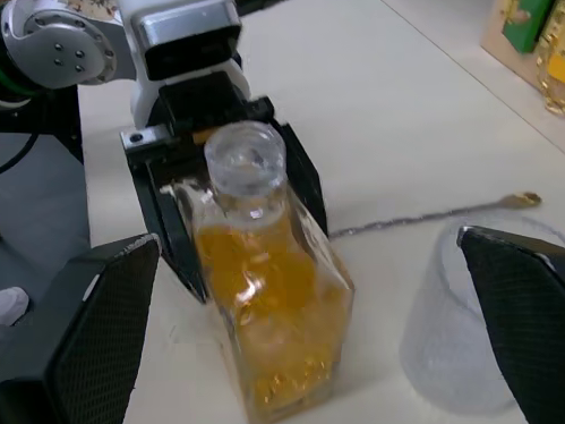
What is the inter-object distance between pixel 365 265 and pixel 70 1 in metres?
0.246

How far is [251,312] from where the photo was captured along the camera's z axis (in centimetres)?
16.9

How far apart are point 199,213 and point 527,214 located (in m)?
0.270

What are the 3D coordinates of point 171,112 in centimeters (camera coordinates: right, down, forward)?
(-5.2, -4.7, 20.7)

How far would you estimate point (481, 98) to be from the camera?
1.448 feet

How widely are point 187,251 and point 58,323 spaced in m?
0.123

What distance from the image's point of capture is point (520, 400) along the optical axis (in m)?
0.082

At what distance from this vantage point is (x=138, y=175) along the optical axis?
0.680ft

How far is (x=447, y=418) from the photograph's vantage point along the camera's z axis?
0.799 feet

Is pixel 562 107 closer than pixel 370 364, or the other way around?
pixel 370 364

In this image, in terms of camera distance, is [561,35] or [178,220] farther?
[561,35]

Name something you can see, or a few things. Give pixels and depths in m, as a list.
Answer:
- long spoon (520, 201): 0.347 m

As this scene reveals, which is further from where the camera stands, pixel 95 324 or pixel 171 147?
pixel 171 147

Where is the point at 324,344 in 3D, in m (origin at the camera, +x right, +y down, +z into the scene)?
(0.018, 0.059, 0.197)

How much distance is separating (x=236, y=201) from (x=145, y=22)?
0.242 ft

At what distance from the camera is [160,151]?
20.5 centimetres

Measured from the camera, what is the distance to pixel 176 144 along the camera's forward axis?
0.675 ft

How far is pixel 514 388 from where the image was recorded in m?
0.084
